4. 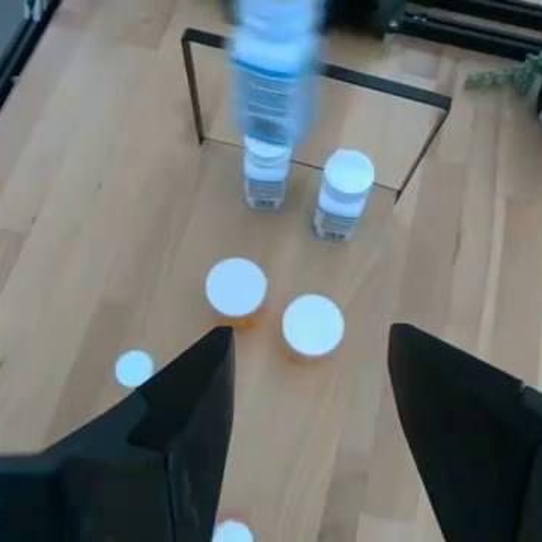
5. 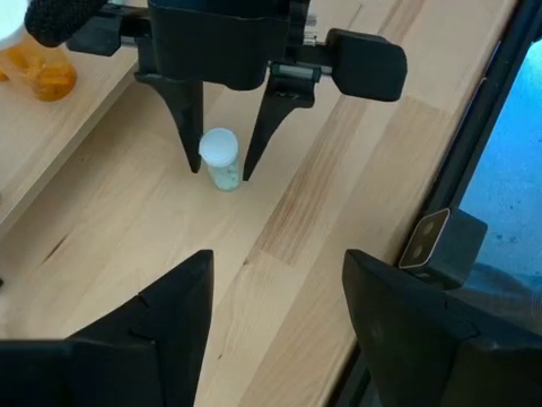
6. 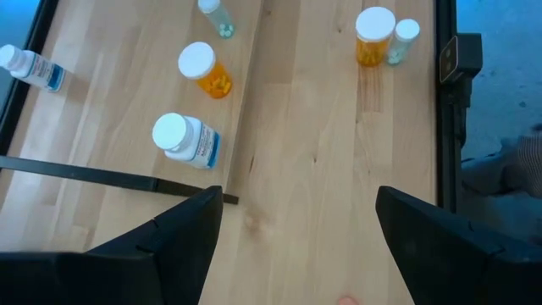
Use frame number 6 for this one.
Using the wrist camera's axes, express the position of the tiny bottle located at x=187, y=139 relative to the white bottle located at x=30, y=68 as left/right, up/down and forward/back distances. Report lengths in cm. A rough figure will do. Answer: right by 32 centimeters, down by 13 centimeters, back by 18 centimeters
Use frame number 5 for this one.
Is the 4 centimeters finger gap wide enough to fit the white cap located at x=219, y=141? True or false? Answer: true
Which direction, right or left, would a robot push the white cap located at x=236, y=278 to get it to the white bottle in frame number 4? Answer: right
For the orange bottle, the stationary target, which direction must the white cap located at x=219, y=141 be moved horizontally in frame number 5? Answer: left
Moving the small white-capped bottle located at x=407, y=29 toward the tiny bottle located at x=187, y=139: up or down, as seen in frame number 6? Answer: down
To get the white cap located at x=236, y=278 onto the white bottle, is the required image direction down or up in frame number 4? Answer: up
